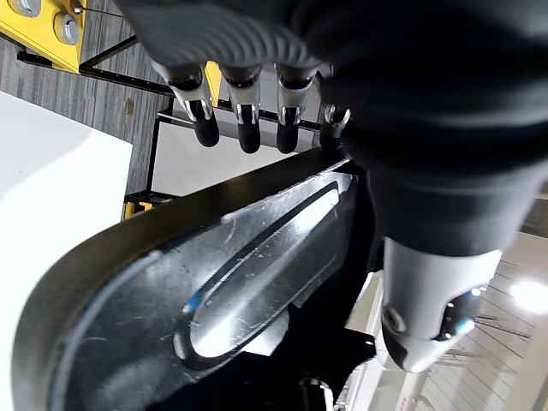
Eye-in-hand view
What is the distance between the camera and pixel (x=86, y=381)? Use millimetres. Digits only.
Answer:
84
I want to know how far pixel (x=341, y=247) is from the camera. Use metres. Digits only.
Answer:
0.112
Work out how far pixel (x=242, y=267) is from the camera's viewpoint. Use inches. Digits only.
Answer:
3.4
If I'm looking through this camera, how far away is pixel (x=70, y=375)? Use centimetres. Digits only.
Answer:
9.5
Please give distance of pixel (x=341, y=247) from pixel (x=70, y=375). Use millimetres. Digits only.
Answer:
115
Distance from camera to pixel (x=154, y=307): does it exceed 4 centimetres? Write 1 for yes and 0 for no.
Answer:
1
